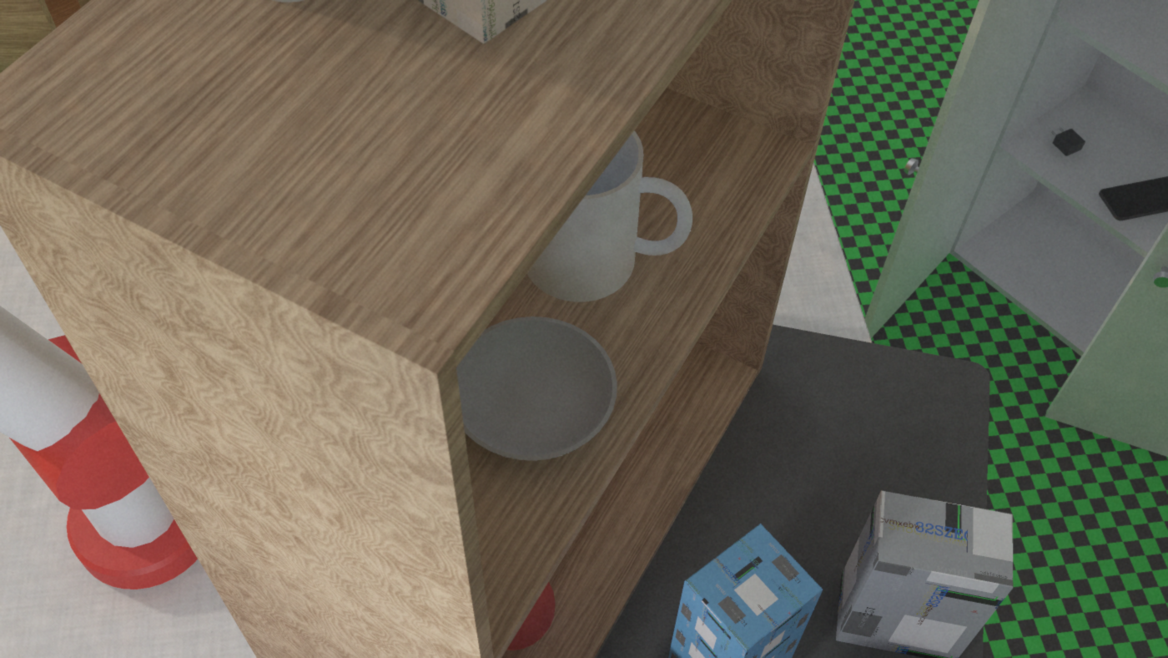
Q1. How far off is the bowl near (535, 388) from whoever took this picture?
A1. 30.6 inches

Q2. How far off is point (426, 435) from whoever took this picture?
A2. 17.9 inches

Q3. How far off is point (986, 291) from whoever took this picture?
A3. 91.6 inches

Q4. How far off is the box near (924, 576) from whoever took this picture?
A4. 35.2 inches

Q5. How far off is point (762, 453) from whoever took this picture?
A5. 44.5 inches

